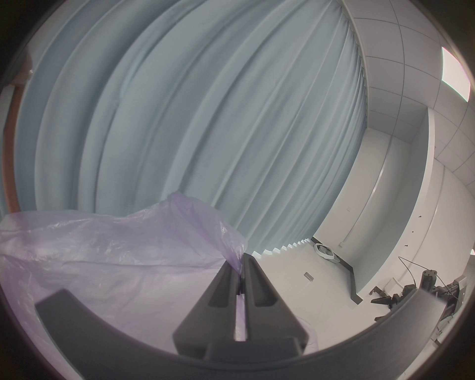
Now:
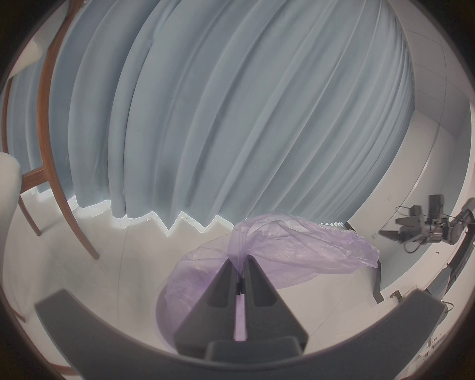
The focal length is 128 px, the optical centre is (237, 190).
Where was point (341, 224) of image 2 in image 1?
[308, 239]
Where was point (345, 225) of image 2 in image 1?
[312, 240]
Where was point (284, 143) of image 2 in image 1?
[248, 192]
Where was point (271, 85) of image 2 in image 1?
[235, 145]
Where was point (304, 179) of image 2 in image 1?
[268, 214]
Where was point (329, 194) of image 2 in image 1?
[292, 220]
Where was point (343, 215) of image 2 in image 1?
[308, 232]
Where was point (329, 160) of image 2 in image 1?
[289, 195]
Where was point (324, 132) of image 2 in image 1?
[283, 175]
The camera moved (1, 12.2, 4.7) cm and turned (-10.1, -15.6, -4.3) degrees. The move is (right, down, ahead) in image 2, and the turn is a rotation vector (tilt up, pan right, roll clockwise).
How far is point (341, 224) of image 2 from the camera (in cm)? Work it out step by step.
Match in image 1: (308, 239)
Lens distortion: too large to triangulate
Estimated depth ~ 187.4 cm
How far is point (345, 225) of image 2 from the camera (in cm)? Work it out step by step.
Match in image 1: (312, 240)
Lens distortion: too large to triangulate
Estimated depth ~ 195.8 cm
